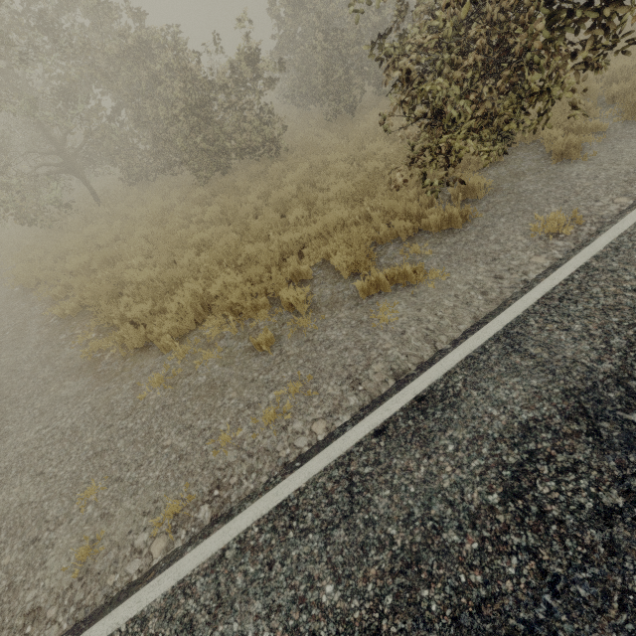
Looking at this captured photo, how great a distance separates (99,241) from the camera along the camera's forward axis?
11.1 meters

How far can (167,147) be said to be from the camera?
1286cm

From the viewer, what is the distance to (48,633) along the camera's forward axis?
9.57 feet

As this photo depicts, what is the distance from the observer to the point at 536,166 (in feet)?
22.0

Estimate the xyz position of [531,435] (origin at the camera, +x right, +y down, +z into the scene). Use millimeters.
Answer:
(1881, 1039, 2807)

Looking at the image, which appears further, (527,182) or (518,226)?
(527,182)

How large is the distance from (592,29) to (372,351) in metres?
4.24

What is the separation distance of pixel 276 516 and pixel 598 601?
2.35 m

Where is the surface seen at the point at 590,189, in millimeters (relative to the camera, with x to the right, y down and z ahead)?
(4788, -2259, 5582)

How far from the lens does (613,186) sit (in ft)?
17.9

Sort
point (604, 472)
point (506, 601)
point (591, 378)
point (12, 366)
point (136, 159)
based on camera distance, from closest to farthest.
point (506, 601) → point (604, 472) → point (591, 378) → point (12, 366) → point (136, 159)

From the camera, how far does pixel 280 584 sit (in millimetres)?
2553

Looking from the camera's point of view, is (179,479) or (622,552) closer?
(622,552)

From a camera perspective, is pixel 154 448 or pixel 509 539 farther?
pixel 154 448

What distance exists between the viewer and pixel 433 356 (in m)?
3.90

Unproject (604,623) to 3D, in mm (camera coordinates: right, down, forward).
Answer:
(1727, 1840, 1915)

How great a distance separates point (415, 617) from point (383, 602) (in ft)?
0.75

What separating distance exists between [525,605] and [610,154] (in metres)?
7.89

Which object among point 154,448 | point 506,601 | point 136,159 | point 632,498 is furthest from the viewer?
point 136,159

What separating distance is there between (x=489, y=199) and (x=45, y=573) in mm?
8579

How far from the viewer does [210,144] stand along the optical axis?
11.4 m

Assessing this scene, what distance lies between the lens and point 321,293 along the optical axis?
220 inches

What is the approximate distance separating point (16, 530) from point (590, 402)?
21.1ft
